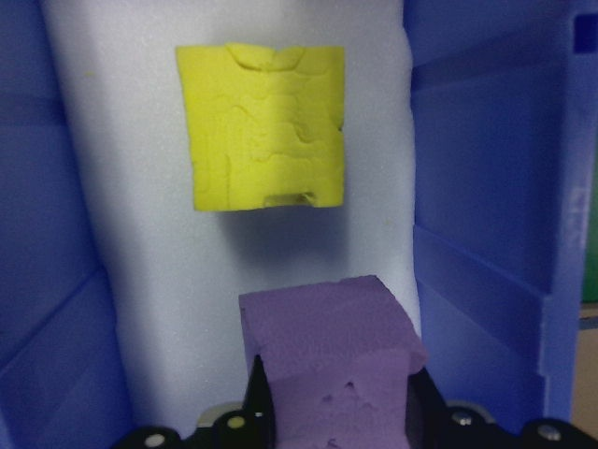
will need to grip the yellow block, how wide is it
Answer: 5.8 centimeters.
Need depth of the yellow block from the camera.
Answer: 16.1 centimeters.
